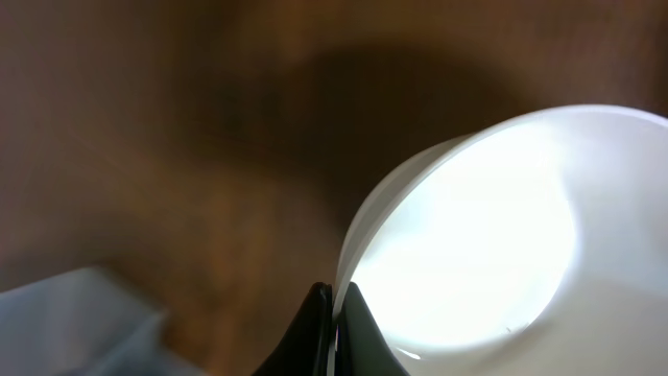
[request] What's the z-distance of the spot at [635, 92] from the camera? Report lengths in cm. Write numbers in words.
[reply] twelve centimetres
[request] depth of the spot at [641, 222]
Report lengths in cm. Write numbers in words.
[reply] twelve centimetres
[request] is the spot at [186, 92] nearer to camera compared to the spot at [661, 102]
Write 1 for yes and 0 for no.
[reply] 0
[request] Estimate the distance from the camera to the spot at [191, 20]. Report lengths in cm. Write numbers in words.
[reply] sixteen centimetres
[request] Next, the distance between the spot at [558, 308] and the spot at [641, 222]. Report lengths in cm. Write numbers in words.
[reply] four centimetres
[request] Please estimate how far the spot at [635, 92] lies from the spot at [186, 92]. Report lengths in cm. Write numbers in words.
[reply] nineteen centimetres
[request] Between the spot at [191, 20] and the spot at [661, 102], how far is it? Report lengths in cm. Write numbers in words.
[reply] twenty centimetres
